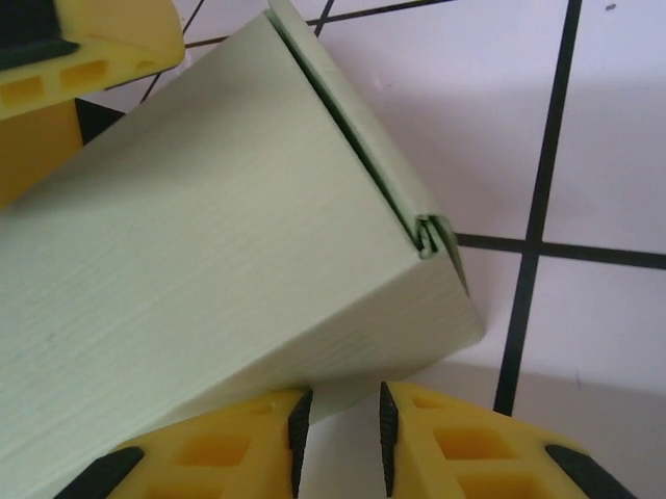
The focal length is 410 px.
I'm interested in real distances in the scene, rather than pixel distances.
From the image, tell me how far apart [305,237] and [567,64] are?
99 millimetres

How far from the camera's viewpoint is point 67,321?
0.096m

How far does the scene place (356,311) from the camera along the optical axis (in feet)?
0.242

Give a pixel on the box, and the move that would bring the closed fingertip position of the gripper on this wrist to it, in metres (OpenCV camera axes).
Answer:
(209, 251), offset (-0.029, -0.035, -0.004)

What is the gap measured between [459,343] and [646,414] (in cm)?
3.7

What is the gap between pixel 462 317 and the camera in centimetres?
8.7

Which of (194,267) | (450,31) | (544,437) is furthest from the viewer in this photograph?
(450,31)

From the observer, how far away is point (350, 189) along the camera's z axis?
0.081m

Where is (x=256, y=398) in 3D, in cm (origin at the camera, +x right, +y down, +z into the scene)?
(-1.5, 2.9, 8.2)

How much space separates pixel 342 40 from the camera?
0.559 ft

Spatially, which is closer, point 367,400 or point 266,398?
point 266,398

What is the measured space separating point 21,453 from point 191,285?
5.0 cm

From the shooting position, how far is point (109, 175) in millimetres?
115

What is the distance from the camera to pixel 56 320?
9.7 centimetres

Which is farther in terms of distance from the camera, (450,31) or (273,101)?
(450,31)

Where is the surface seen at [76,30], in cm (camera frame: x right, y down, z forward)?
(-4.2, -3.7, 6.7)

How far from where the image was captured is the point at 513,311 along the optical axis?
97 mm

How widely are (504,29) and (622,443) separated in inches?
4.94
